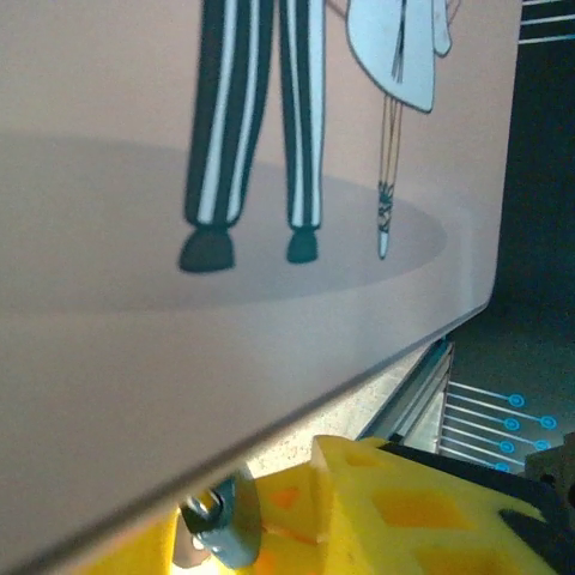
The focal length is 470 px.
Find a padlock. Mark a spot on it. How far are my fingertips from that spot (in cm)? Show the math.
Where the fingertips would meet: at (245, 458), depth ≈ 9.3 cm
Padlock: at (222, 518), depth ≈ 9.2 cm
Ahead = object depth - fingertip depth = 9.2 - 9.3 = -0.1 cm
Right of the fingertips ≈ -0.5 cm
Down from the fingertips ≈ 1.2 cm
Distance = √(ahead² + right² + down²) = √((-0.1)² + (-0.5)² + 1.2²) = 1.3 cm
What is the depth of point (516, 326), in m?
0.580
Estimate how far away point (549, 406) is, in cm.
58.2
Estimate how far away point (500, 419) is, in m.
0.623
